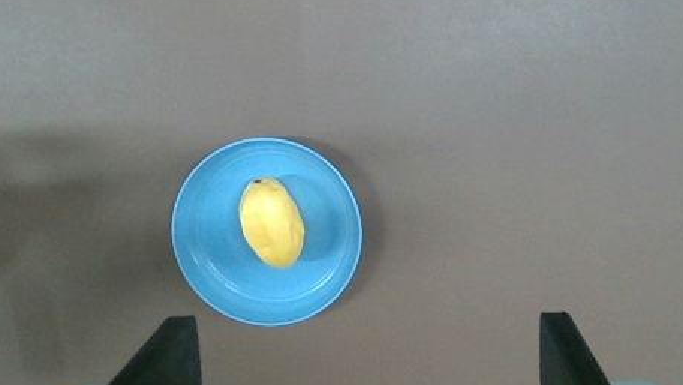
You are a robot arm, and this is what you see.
To be in line with the oval yellow potato @ (273, 226), the fingertips should slide 11 centimetres to the left.
The depth of the oval yellow potato @ (273, 226) is 55 centimetres.
